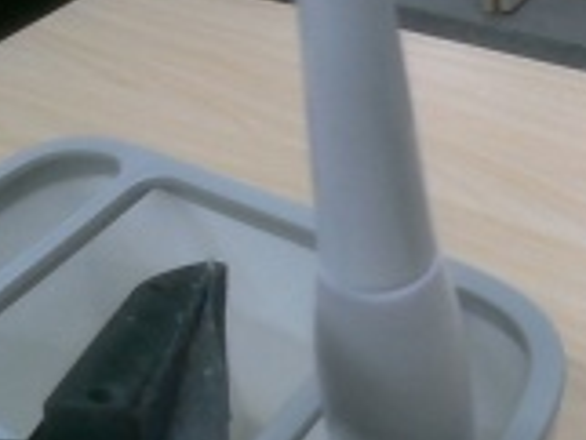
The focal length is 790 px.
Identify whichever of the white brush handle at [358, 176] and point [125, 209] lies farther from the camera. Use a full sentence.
Of the white brush handle at [358, 176] and point [125, 209], the more distant from the viewpoint is point [125, 209].

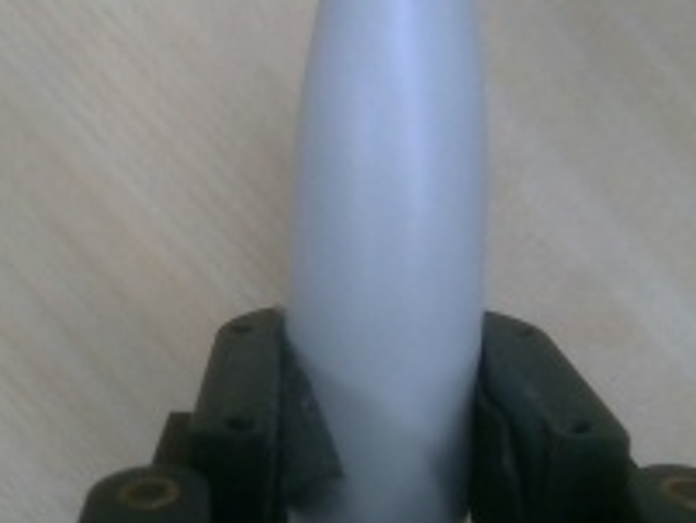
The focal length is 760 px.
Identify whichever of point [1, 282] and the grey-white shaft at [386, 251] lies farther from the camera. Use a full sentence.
Of point [1, 282] and the grey-white shaft at [386, 251], the more distant from the viewpoint is point [1, 282].

